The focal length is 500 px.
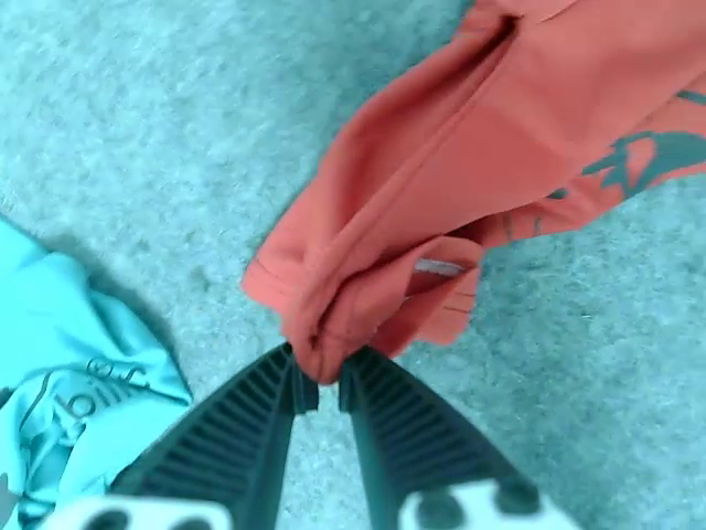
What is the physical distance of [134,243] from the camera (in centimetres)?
23.1

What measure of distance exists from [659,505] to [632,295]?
0.377 ft

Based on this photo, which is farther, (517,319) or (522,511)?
(517,319)

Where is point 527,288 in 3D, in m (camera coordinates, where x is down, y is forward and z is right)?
(0.012, 0.222, 0.082)

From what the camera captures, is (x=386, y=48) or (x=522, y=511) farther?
(x=386, y=48)

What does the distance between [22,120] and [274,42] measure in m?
0.11

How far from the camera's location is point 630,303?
221 mm

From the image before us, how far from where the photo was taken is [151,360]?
23.9 centimetres

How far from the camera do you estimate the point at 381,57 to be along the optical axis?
199mm

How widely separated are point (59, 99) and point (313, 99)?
10.8cm

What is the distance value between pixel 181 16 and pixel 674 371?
0.26 meters

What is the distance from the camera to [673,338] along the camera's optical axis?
0.736ft

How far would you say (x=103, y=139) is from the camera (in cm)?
21.6

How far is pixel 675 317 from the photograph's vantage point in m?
0.22

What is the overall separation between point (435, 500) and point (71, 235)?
0.21m

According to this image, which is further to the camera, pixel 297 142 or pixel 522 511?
pixel 297 142

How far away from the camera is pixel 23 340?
0.780ft

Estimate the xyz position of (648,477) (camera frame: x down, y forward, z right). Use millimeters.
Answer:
(106, 246, 150)

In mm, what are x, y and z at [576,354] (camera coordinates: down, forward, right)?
(43, 230, 107)

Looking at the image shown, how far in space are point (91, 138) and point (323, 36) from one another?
0.355ft

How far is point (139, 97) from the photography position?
21.0cm
